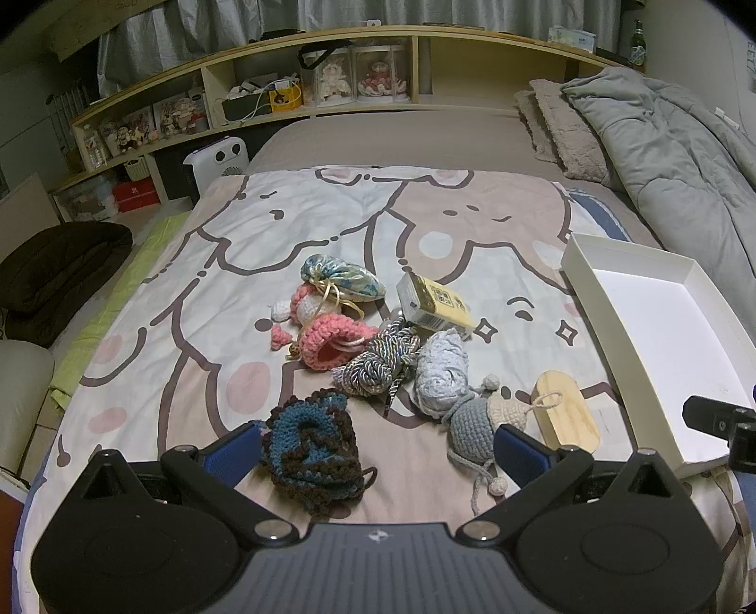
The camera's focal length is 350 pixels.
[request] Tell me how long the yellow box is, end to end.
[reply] 0.088 m
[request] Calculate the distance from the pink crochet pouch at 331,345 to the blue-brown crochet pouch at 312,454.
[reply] 0.115 m
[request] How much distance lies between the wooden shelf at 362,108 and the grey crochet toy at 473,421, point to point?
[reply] 1.090 m
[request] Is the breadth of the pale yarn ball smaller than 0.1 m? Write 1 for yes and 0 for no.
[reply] 1
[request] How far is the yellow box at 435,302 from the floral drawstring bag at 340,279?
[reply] 0.090 m
